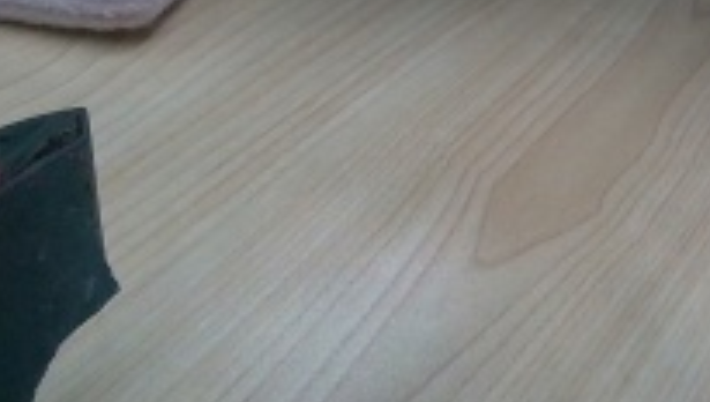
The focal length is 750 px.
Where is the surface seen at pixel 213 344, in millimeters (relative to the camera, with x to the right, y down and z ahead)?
(-27, 27, 147)

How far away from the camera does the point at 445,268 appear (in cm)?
16.0

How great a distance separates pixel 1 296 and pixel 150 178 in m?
0.10

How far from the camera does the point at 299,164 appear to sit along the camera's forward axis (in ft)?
0.59

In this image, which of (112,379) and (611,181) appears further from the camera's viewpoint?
(611,181)

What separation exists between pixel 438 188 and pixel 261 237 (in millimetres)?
42

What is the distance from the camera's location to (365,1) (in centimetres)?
23.1

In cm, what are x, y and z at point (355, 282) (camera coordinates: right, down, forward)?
(0.0, 1.6, 15.7)

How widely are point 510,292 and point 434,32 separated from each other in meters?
0.09

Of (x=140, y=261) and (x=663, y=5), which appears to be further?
(x=663, y=5)

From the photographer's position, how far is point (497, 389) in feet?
0.46

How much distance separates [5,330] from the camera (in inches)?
3.00

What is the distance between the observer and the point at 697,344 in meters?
0.15

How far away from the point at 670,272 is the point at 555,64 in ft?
0.24

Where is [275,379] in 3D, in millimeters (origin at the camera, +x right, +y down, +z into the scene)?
(-14, 32, 142)

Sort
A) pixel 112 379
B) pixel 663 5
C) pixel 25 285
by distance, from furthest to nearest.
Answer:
pixel 663 5
pixel 112 379
pixel 25 285

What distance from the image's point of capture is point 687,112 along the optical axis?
197 mm

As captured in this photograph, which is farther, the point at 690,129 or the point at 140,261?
the point at 690,129

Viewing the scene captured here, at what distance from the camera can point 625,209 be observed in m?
0.17

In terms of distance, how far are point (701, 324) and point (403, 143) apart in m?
0.08

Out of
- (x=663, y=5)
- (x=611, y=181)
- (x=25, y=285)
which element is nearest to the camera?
(x=25, y=285)

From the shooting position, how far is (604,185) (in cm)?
17.8

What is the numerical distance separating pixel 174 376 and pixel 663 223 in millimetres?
110
